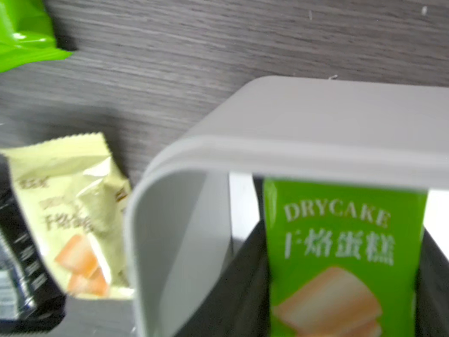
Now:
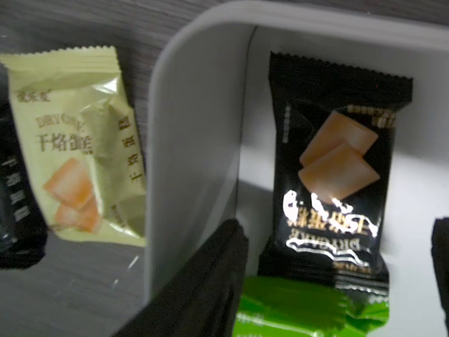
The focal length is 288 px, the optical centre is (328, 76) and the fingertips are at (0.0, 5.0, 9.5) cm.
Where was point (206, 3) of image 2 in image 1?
[182, 81]
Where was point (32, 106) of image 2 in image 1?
[34, 192]
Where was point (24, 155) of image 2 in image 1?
[33, 234]
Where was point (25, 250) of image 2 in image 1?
[47, 313]
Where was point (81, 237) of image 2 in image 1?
[95, 297]
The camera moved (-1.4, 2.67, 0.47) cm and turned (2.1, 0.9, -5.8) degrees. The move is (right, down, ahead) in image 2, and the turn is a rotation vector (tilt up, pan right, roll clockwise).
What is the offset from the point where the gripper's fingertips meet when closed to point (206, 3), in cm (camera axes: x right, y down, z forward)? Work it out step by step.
In image 1: (182, 81)
Lens distortion: small
Without the rotation = (182, 81) rotated by (-2.1, -0.9, 5.8) degrees = (176, 76)
Parallax in y = 76 - 3 = 73 px
Pixels from centre = 76 - 76 = 0 px
Depth = (focal length × move down - pixels from centre × move ahead) / parallax = (288 × 2.67 - 0 × 0.47) / 73 = (768.96 - 0) / 73 = 768.96 / 73 = 10.5 cm
Right of the camera ≈ -4.5 cm
Down from the camera ≈ -2.5 cm
Offset = (right, down, depth) - fingertips = (-4.5, -2.5, 10.5) - (0.0, 5.0, 9.5) = (-4.5, -7.5, 1.0) cm
Between the fingers? no
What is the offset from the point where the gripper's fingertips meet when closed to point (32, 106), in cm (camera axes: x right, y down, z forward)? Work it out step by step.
In image 1: (34, 192)
Lens distortion: small, but non-square pixels can throw off triangulation
Depth by eye ≈ 11.5 cm
Right of the camera = (x - centre x) × depth / focal length = (32 - 328) × 11.5 / 288 = -11.8 cm
Down from the camera = (y - centre y) × depth / focal length = (106 - 76) × 11.5 / 288 = 1.2 cm
Offset = (right, down, depth) - fingertips = (-11.8, 1.2, 11.5) - (0.0, 5.0, 9.5) = (-11.8, -3.8, 2.0) cm
Between the fingers? no
